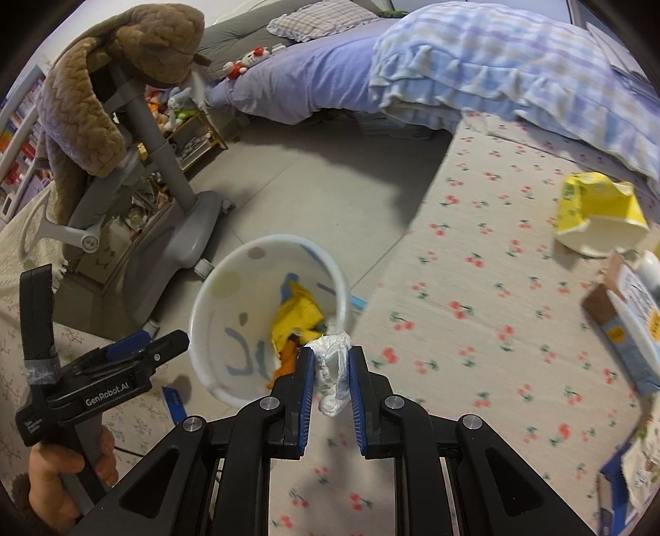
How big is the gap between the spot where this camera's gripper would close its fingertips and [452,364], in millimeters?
87

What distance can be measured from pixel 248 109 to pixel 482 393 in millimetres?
1301

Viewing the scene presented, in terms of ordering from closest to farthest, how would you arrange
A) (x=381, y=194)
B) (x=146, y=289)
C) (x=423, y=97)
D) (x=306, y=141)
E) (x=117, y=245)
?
(x=423, y=97) < (x=381, y=194) < (x=146, y=289) < (x=306, y=141) < (x=117, y=245)

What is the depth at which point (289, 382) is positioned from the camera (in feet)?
0.29

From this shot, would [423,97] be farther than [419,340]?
Yes

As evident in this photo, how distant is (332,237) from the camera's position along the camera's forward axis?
0.66 meters

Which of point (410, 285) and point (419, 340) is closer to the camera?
point (419, 340)

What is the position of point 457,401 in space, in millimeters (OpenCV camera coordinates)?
(83, 74, 143)

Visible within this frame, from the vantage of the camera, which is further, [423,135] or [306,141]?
[306,141]

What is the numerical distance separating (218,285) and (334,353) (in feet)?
0.71

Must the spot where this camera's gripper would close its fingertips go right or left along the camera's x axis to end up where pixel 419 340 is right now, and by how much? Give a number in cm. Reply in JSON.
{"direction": "right", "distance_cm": 6.1}

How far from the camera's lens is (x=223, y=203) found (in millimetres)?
866

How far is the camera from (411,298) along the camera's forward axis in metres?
0.19

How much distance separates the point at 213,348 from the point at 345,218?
51.2cm

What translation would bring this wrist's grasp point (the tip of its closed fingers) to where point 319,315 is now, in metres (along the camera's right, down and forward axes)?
(-0.017, -0.005, 0.186)

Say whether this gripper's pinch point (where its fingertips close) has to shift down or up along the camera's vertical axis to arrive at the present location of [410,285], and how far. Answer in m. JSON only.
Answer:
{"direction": "up", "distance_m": 0.040}

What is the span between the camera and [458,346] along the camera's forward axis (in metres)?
0.16

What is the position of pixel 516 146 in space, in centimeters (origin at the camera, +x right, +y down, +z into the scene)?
(22.6, -17.6, 21.4)

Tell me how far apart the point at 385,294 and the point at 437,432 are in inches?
5.43

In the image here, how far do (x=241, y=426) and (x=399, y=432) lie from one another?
0.152ft

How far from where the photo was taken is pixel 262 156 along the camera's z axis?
1.05 m

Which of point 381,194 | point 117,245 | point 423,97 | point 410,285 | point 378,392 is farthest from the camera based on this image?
point 117,245

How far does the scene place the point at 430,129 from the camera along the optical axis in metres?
0.70

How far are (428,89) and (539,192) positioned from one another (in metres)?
0.25

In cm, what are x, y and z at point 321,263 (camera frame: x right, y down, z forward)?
(-1.0, -2.7, 25.0)

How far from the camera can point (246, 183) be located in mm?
972

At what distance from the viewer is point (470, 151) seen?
23.2 centimetres
